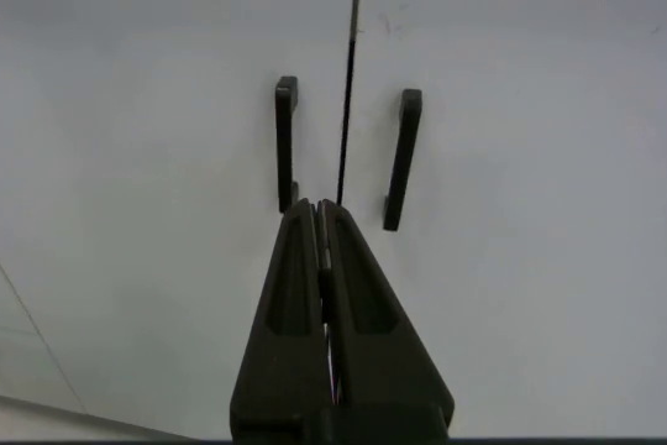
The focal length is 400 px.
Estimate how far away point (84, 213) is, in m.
0.404
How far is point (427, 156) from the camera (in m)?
0.296
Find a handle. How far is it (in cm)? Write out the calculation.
Pixel: (411, 94)
Endpoints: (392, 230), (414, 89)
Size in pixels = √((414 - 392)² + (230 - 89)²) = 143 px
Real size ≈ 10.2 cm
Depth = focal length · real size / size in pixels = 400 · 10.2 / 143 = 28.5 cm
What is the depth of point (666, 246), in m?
0.305
